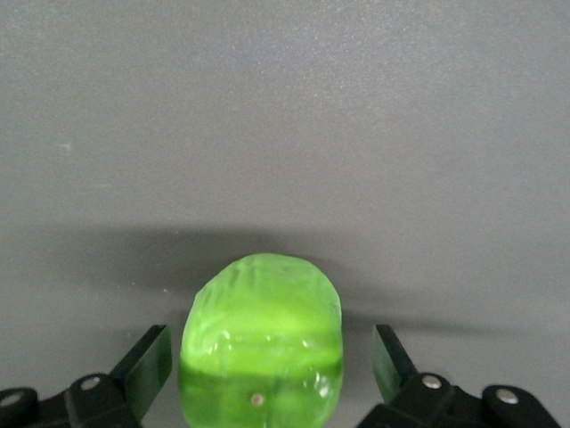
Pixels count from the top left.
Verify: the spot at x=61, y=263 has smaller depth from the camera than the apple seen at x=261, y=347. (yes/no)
no
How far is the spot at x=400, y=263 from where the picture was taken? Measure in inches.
6.6 in
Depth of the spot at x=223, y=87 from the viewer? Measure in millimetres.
153 mm
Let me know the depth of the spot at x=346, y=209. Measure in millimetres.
163 mm
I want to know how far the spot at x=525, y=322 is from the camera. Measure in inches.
6.8 in
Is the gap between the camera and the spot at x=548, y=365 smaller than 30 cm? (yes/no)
yes
